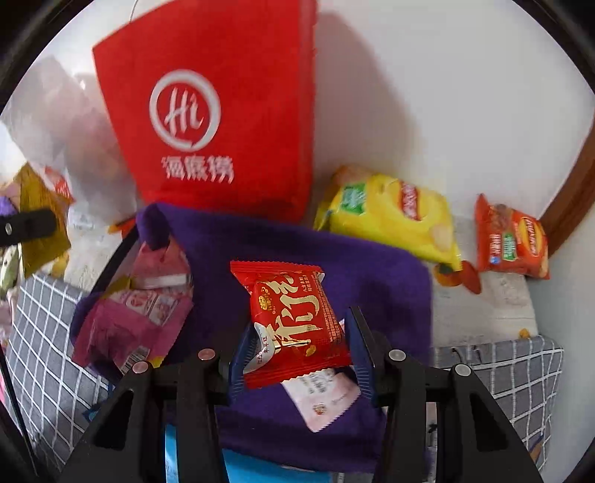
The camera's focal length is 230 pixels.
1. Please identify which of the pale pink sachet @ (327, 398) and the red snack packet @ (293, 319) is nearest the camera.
The red snack packet.
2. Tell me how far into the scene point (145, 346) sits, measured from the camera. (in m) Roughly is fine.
0.14 meters.
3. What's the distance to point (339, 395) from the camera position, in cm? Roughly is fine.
15 centimeters.
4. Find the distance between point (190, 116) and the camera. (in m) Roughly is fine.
0.16 meters.
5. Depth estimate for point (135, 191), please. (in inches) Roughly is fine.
11 inches.
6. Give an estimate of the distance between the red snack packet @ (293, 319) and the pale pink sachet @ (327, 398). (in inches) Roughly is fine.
4 inches.
